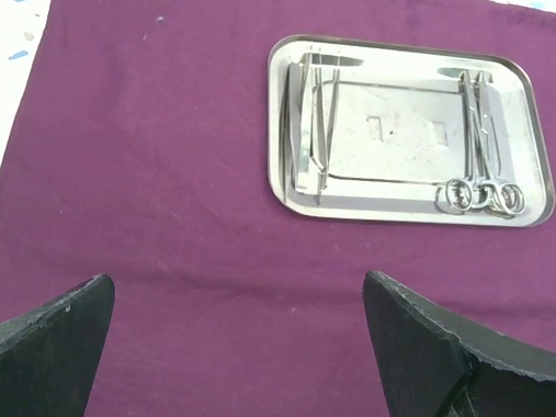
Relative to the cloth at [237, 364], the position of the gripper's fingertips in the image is higher.
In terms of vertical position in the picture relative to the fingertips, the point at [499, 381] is further down.
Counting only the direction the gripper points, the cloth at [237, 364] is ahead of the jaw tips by 3.3 cm.
